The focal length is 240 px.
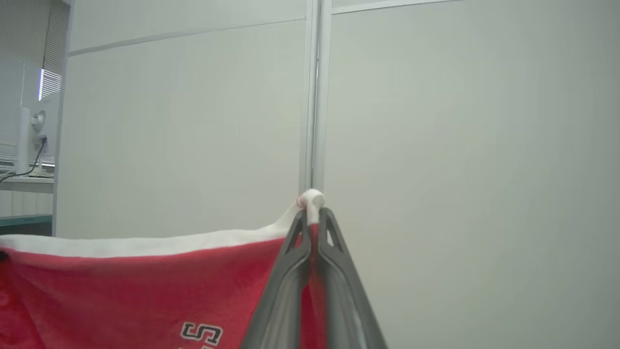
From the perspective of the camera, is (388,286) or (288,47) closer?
(388,286)

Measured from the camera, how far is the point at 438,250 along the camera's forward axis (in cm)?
58.2

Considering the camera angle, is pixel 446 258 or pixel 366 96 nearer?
pixel 446 258

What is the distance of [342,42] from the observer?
66.0 cm

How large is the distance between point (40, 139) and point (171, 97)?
31.80 inches

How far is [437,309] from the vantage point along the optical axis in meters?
0.577

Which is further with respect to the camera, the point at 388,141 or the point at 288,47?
the point at 288,47

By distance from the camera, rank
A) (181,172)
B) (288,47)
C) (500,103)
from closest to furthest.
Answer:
1. (500,103)
2. (288,47)
3. (181,172)

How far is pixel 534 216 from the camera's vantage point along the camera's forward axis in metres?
0.533

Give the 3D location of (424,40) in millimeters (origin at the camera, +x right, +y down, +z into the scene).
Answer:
(298, -394, 605)

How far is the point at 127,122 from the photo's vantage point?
829 millimetres

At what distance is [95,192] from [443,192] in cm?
113.8

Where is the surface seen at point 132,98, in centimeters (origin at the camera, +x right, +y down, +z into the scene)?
(-62.6, -33.8, 82.8)

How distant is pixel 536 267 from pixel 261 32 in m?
0.962

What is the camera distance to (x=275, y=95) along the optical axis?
705 mm

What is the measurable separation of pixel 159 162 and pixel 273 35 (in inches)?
21.63

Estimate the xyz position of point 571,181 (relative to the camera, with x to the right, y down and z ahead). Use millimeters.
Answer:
(596, -27, 516)

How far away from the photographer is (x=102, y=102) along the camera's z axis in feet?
2.828

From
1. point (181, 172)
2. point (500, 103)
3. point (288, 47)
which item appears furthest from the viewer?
point (181, 172)

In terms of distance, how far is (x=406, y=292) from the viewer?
59.7 centimetres

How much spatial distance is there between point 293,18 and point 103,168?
832mm

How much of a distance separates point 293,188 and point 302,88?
289 mm

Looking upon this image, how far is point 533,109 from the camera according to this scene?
1.769 ft
